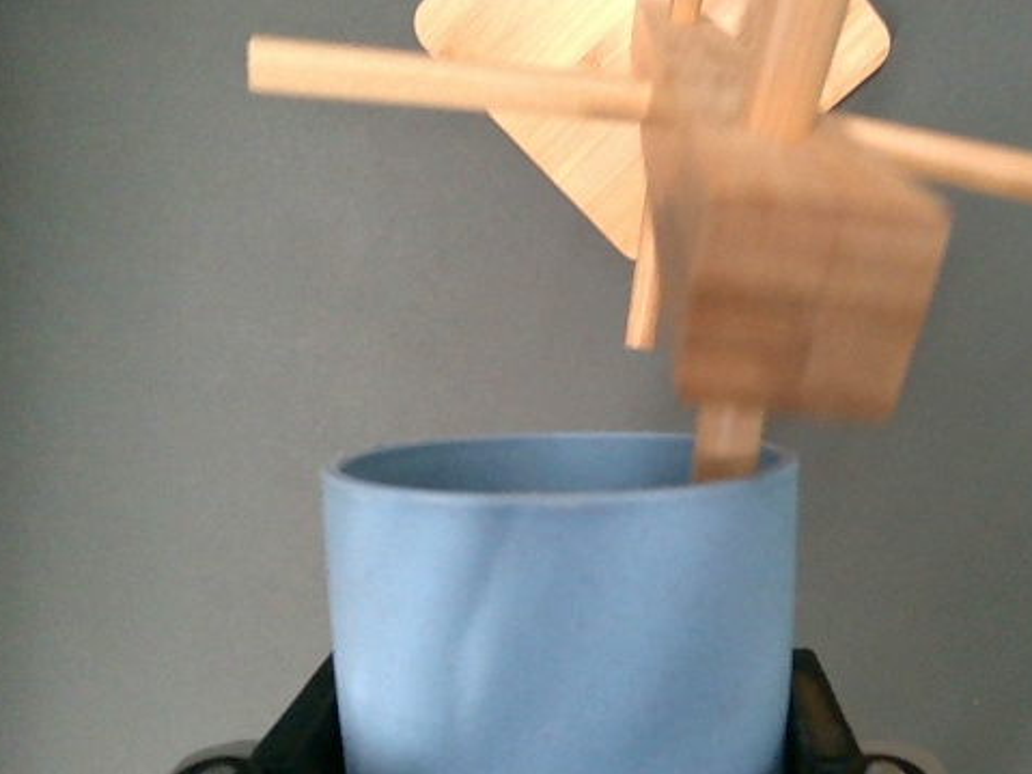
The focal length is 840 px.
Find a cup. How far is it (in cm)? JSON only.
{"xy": [565, 615], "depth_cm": 9.9}
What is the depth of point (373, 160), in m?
0.42
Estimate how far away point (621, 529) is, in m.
0.10
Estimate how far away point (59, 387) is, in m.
0.48
